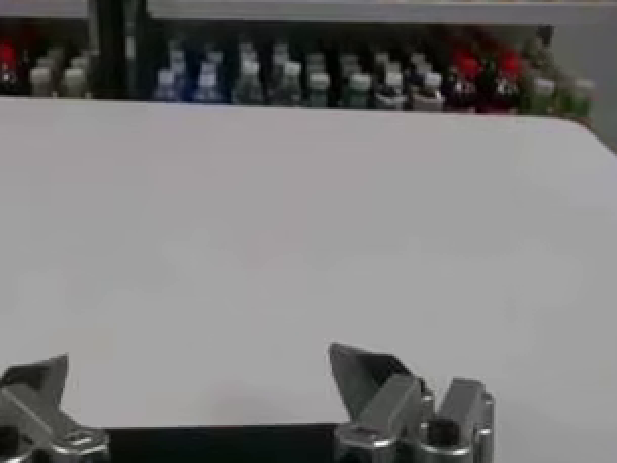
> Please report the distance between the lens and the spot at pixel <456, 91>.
roughly 1.326 m
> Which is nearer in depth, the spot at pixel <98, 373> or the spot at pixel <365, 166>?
the spot at pixel <98, 373>
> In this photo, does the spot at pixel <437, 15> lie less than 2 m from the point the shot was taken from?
yes
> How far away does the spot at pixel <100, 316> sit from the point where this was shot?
roughly 0.329 m
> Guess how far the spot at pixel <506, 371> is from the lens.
roughly 0.333 m
